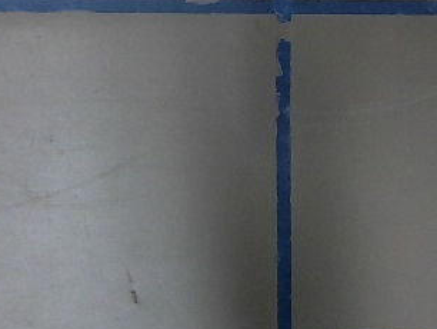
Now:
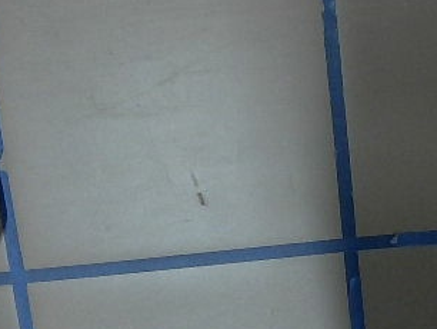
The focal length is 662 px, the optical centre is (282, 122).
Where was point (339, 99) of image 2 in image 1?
[285, 203]
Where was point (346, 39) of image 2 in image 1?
[297, 145]
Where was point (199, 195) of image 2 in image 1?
[132, 293]
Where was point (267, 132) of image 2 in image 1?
[210, 232]
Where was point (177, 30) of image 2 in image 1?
[126, 122]
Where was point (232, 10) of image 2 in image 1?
[186, 107]
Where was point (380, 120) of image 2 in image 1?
[324, 226]
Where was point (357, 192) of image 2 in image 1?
[295, 296]
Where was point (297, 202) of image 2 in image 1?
[234, 304]
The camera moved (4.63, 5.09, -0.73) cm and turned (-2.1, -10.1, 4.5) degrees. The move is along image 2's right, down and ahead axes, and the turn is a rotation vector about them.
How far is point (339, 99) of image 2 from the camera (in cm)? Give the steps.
Match in image 1: (285, 203)
Lens distortion: small
Without the rotation = (285, 203) rotated by (2.1, 10.1, -4.5) degrees = (408, 174)
Shift in y = 174 - 99 = 75 px
Pixels from centre = 174 - 122 = 52 px
Depth = (focal length × move down - pixels from centre × move ahead) / shift = (662 × 5.09 - 52 × (-0.73)) / 75 = (3369.58 - (-37.96)) / 75 = 3407.54 / 75 = 45.4 cm
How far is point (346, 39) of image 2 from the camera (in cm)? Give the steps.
Match in image 1: (297, 145)
Lens distortion: small
Without the rotation = (297, 145) rotated by (2.1, 10.1, -4.5) degrees = (416, 115)
Shift in y = 115 - 39 = 76 px
Pixels from centre = 115 - 122 = -7 px
Depth = (focal length × move down - pixels from centre × move ahead) / shift = (662 × 5.09 - (-7) × (-0.73)) / 76 = (3369.58 - 5.11) / 76 = 3364.47 / 76 = 44.3 cm
